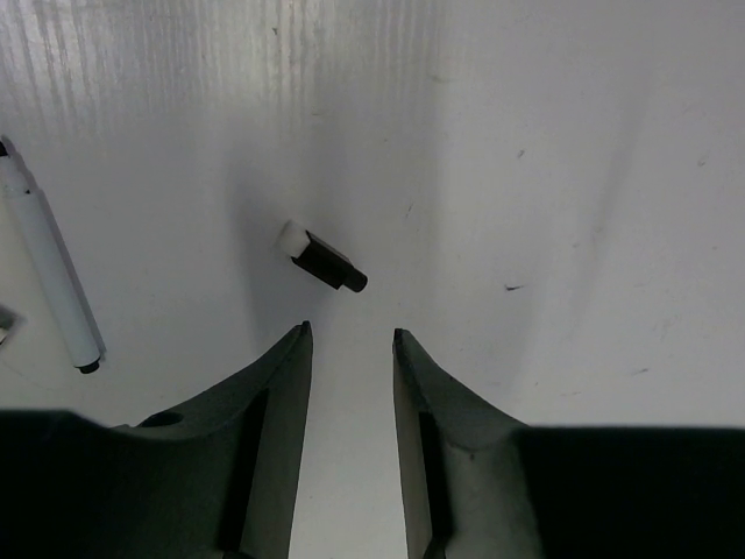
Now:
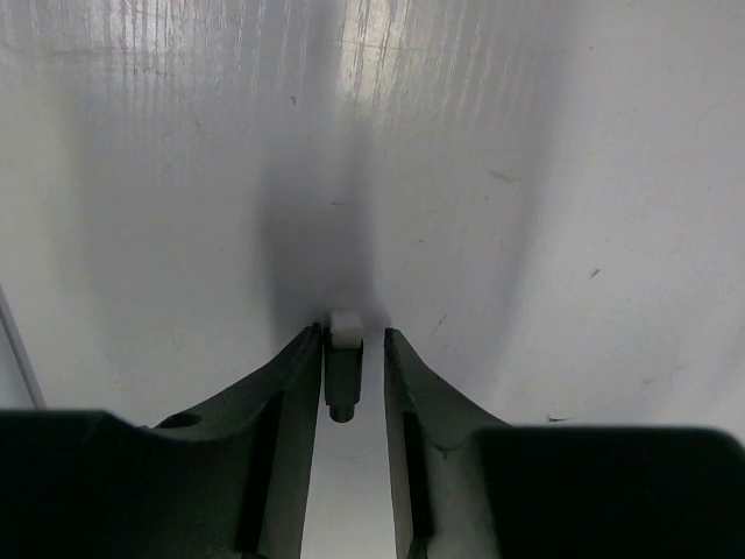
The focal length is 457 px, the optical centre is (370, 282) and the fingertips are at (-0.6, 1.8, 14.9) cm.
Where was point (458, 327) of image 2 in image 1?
[424, 212]
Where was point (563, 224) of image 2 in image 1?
[490, 114]
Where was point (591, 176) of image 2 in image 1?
[504, 73]
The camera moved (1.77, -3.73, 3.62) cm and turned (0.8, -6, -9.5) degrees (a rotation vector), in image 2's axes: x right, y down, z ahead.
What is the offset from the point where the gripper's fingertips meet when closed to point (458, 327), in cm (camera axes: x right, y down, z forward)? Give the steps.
Match in image 1: (424, 212)
Lens distortion: small
Without the rotation = (424, 212) rotated by (-0.8, 6, 9.5) degrees = (484, 231)
Disparity in y = 231 − 327 = -96 px
Pixels from centre = 231 − 282 = -51 px
Depth = (focal length × move down − pixels from centre × move ahead) / disparity = (457 × (-3.73) − (-51) × 3.62) / (-96) = (-1704.61 − (-184.62)) / (-96) = -1519.99 / (-96) = 15.8 cm
Right of the camera = (x − centre x) × depth / focal length = (458 − 370) × 15.8 / 457 = 3.0 cm
Down from the camera = (y − centre y) × depth / focal length = (327 − 282) × 15.8 / 457 = 1.6 cm
Offset = (right, down, depth) − fingertips = (3.0, 1.6, 15.8) − (-0.6, 1.8, 14.9) = (3.6, -0.2, 0.9) cm
If I closed now, would that point be between the fingertips? maybe
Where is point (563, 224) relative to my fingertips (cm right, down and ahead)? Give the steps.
Match in image 1: (490, 114)
Lens distortion: small
Without the rotation = (490, 114) rotated by (-0.8, 6, 9.5) degrees = (569, 142)
Disparity in y = 142 − 224 = -82 px
Pixels from centre = 142 − 282 = -140 px
Depth = (focal length × move down − pixels from centre × move ahead) / disparity = (457 × (-3.73) − (-140) × 3.62) / (-82) = (-1704.61 − (-506.8)) / (-82) = -1197.81 / (-82) = 14.6 cm
Right of the camera = (x − centre x) × depth / focal length = (563 − 370) × 14.6 / 457 = 6.2 cm
Down from the camera = (y − centre y) × depth / focal length = (224 − 282) × 14.6 / 457 = -1.9 cm
Offset = (right, down, depth) − fingertips = (6.2, -1.9, 14.6) − (-0.6, 1.8, 14.9) = (6.8, -3.7, -0.3) cm
If I closed now, would that point be between the fingertips? no
